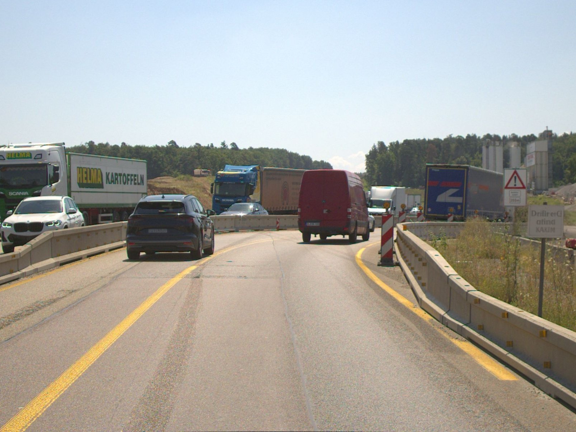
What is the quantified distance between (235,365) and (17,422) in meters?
3.16

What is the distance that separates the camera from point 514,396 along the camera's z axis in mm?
9578

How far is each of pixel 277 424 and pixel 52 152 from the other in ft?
141

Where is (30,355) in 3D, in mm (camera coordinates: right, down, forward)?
(-2455, 1316, 11709)

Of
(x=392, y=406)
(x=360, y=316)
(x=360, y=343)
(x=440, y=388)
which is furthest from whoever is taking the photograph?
(x=360, y=316)

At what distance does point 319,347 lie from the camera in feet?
40.9

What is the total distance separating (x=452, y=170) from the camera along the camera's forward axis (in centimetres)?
7321

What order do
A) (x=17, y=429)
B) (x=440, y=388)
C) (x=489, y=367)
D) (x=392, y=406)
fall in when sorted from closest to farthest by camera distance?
(x=17, y=429), (x=392, y=406), (x=440, y=388), (x=489, y=367)

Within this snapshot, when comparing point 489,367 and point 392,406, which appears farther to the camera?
point 489,367

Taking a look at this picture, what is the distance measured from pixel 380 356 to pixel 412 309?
5.15 metres

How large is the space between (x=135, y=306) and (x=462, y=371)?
23.1ft

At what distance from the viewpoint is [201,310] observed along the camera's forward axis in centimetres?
1637

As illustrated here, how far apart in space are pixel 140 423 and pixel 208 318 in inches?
274

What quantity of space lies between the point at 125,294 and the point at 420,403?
10.4 meters

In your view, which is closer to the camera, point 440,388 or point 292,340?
point 440,388

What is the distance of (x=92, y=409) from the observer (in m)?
8.69

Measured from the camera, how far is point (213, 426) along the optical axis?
8.12 metres

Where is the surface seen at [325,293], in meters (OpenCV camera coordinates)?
(0.60, 1.22, 19.68)

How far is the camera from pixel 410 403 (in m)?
9.18

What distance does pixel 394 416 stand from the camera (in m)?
8.63

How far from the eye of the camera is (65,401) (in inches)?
359

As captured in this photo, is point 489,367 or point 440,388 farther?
point 489,367

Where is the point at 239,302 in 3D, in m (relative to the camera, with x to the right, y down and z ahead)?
(-0.70, 1.23, 17.67)
